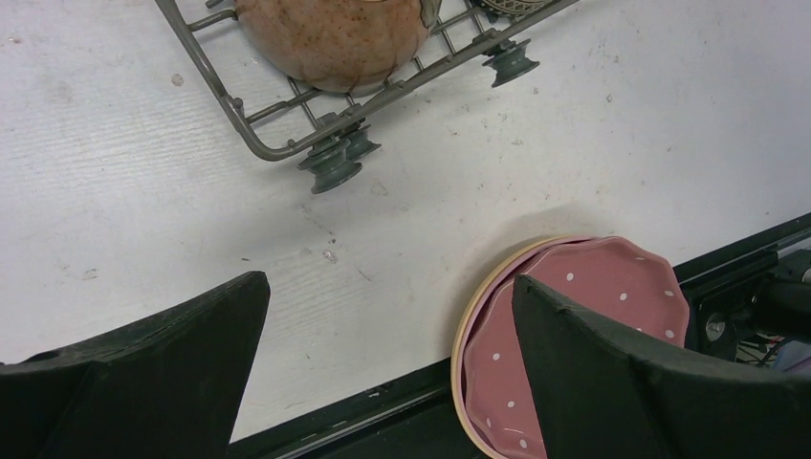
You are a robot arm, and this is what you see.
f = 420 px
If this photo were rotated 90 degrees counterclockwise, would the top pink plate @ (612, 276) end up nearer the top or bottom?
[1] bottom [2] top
2
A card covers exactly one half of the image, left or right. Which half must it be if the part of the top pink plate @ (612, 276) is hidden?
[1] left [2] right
2
